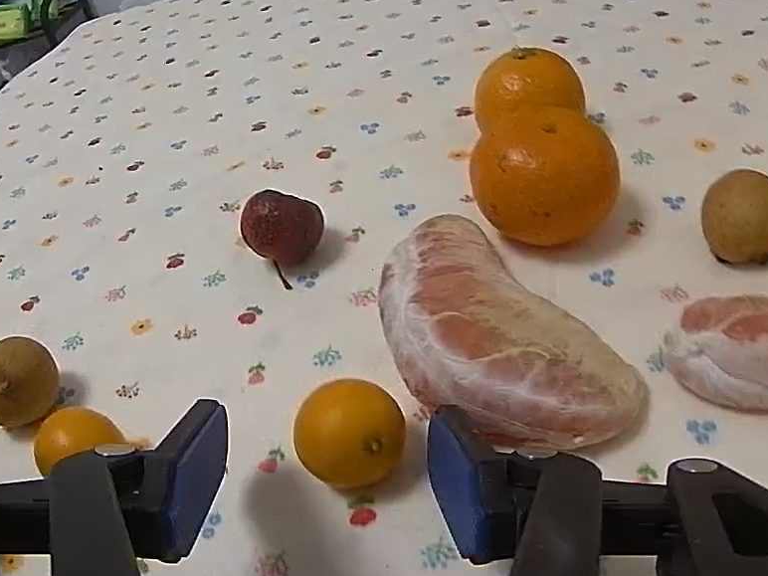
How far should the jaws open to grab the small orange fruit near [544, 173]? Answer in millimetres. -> 42 mm
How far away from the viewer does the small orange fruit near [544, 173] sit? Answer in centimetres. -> 19.8 cm
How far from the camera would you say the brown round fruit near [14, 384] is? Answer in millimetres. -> 199 mm
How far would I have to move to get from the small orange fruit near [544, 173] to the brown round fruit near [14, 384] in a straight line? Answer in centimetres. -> 16.1 cm
